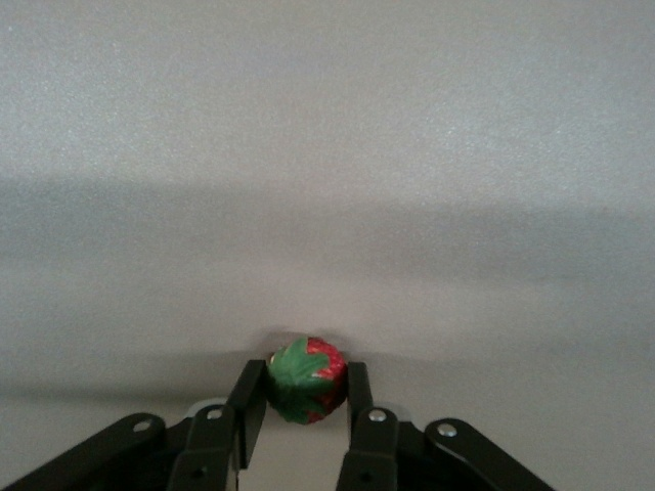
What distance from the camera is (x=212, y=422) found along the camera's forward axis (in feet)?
0.371

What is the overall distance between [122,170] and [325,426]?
130 millimetres

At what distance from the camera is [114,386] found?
16.1 centimetres

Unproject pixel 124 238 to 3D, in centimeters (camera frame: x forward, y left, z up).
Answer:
(15.1, 7.9, 0.4)

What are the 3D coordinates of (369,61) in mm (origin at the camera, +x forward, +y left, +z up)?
(145, -14, 69)

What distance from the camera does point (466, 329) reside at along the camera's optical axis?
0.165 meters

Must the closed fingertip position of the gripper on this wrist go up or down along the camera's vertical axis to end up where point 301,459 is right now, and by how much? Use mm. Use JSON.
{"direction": "down", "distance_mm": 28}

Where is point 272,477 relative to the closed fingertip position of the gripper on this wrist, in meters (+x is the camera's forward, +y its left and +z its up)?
(0.006, 0.015, -0.036)

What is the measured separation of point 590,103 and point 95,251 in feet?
0.652

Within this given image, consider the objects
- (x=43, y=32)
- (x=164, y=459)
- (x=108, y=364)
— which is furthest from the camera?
(x=108, y=364)

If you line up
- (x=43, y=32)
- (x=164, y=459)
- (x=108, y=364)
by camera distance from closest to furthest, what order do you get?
(x=164, y=459) < (x=43, y=32) < (x=108, y=364)

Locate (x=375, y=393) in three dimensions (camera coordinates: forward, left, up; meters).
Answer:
(0.167, -0.019, -0.061)

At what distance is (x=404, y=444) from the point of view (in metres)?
0.111

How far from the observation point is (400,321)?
6.40 inches

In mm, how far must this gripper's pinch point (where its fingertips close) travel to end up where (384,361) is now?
36

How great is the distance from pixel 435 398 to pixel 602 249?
0.093 m

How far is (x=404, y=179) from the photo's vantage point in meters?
0.153

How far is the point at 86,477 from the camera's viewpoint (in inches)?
3.52

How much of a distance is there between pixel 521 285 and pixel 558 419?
66 mm

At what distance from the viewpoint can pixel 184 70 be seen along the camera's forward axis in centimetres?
14.2

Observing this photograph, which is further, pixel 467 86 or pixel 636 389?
pixel 636 389

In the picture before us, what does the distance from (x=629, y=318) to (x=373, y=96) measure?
0.468 feet

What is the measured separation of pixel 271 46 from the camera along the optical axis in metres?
0.142

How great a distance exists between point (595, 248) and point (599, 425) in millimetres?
81

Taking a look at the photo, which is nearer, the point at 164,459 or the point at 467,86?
the point at 164,459

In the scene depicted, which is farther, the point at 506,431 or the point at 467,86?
the point at 506,431

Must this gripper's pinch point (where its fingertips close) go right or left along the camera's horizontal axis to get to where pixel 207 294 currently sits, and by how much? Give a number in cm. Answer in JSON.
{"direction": "left", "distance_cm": 3.8}
